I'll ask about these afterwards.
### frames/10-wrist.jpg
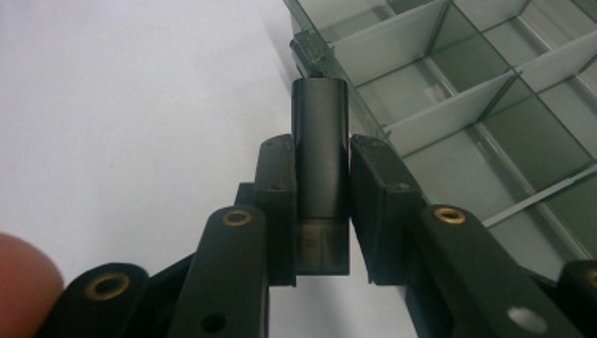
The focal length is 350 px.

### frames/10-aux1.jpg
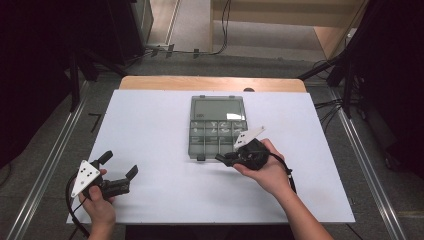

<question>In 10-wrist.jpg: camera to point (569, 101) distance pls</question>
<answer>Around 182mm.</answer>
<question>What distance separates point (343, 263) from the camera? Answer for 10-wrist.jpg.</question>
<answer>Maybe 98mm.</answer>
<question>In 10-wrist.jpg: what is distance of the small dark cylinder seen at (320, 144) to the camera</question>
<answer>About 106mm from the camera.</answer>
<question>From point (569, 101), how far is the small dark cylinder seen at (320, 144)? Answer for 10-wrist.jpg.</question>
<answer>Estimated: 158mm.</answer>
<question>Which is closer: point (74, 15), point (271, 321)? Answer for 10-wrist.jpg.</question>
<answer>Point (271, 321) is closest.</answer>
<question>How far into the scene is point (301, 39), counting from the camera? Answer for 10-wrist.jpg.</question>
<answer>169mm, roughly.</answer>
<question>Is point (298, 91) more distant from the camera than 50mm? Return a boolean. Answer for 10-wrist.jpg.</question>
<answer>True</answer>
